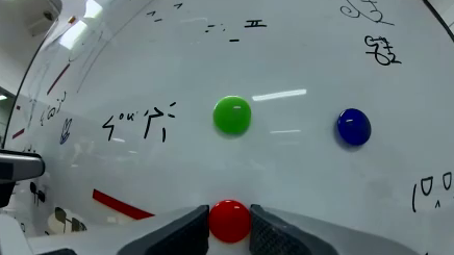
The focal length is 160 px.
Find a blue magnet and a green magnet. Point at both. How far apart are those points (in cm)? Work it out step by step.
Blue magnet: at (353, 127), depth ≈ 10.1 cm
Green magnet: at (233, 116), depth ≈ 11.8 cm
Offset in the image plane ≈ 9.0 cm
Depth offset = 11.8 − 10.1 = 1.7 cm
Straight-line distance = √(offset in the image plane² + depth offset²) = √(9.0² + 1.7²) = 9.2 cm
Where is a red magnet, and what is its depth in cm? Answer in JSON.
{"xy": [230, 220], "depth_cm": 10.5}
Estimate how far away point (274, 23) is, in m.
0.149
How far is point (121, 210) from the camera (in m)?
0.115
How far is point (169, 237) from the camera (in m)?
0.062
